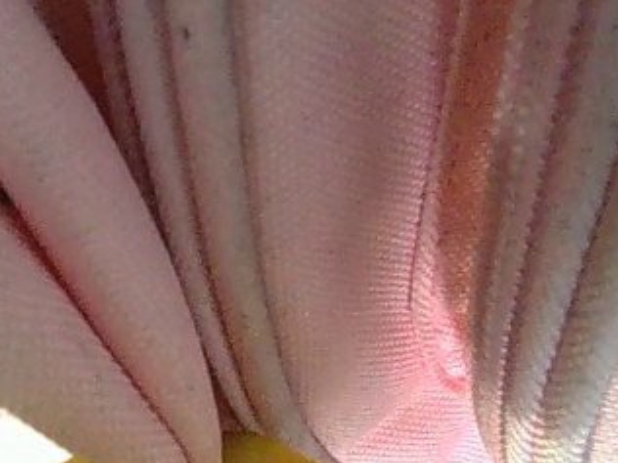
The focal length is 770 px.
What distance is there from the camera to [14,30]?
61mm

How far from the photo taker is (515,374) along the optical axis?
0.296 ft

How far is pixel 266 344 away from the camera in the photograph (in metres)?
0.084

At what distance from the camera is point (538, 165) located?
7.8 centimetres

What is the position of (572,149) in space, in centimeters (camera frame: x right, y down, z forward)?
(2.4, -0.8, 7.6)

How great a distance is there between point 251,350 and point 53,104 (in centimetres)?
3.5

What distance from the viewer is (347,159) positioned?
8.0cm

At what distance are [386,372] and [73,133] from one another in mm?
53

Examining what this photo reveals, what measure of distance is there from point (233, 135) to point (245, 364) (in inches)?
1.06

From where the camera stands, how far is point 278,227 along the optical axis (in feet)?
0.256

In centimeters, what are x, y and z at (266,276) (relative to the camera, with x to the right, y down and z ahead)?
(-0.4, 0.5, 8.0)

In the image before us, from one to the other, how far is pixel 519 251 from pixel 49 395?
49mm

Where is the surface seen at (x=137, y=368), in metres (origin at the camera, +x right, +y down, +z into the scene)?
(-0.016, 0.012, 0.069)

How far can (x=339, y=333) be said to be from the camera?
0.297ft

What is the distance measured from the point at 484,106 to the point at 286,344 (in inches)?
1.27

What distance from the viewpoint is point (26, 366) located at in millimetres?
62

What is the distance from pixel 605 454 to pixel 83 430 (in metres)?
0.060

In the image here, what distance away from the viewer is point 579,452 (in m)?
0.092
